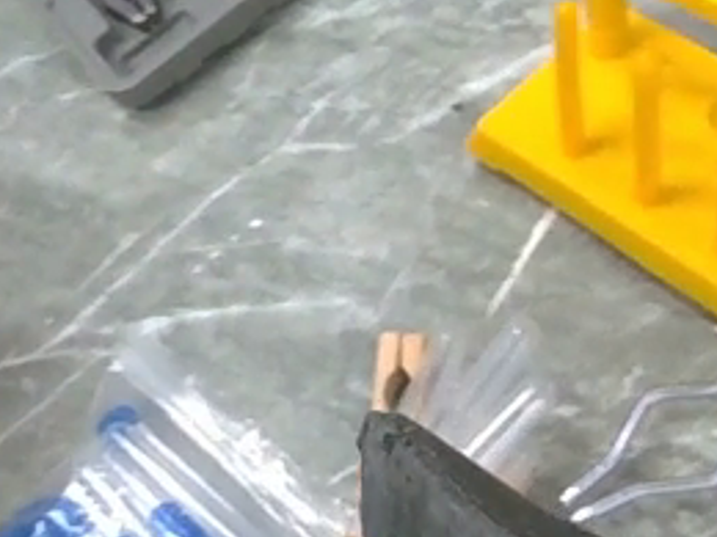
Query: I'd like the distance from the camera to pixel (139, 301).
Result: 18.9 in.
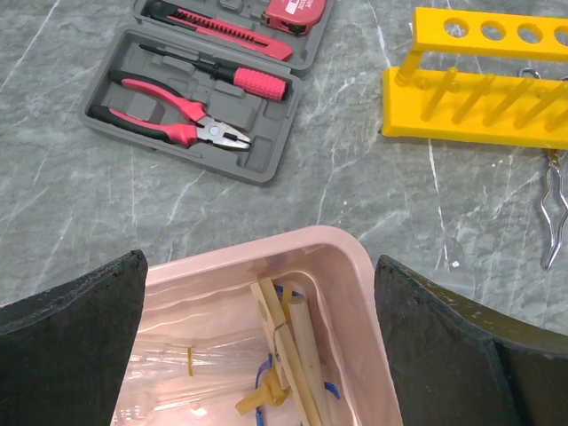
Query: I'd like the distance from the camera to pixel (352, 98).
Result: 16.7 in.
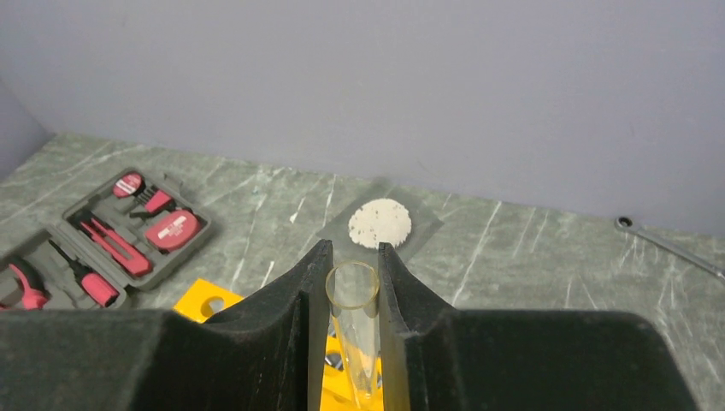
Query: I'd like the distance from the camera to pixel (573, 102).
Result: 15.2 in.
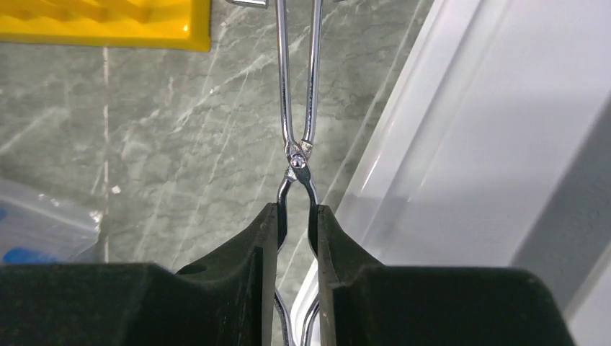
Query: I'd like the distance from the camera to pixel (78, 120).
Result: 9.1 in.
